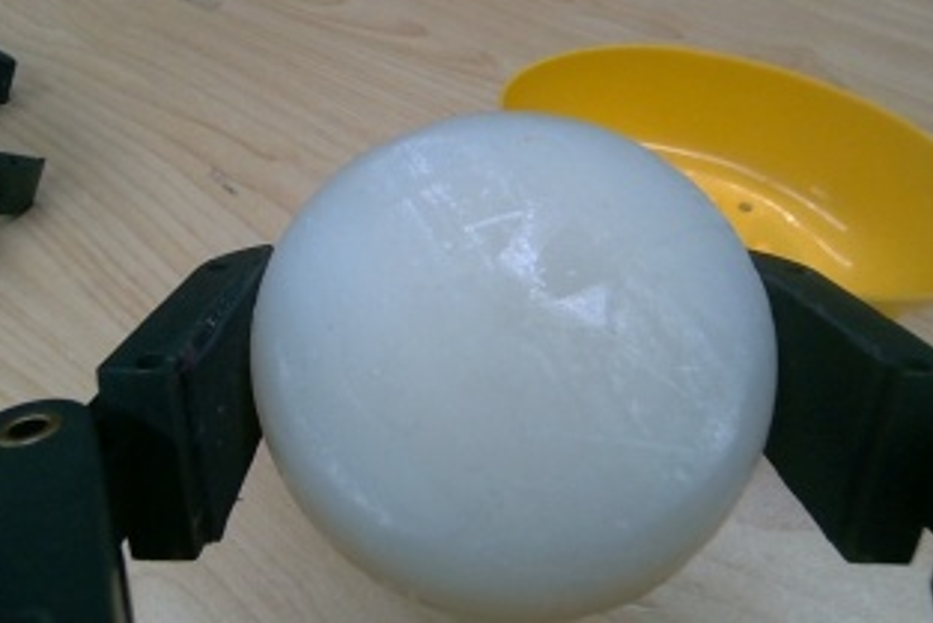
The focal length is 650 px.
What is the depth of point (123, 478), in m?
0.07
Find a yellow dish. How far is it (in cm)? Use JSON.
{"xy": [845, 195], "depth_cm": 18.4}
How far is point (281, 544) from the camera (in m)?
0.17
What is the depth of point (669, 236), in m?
0.08
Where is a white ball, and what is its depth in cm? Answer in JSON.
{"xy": [517, 362], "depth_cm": 7.0}
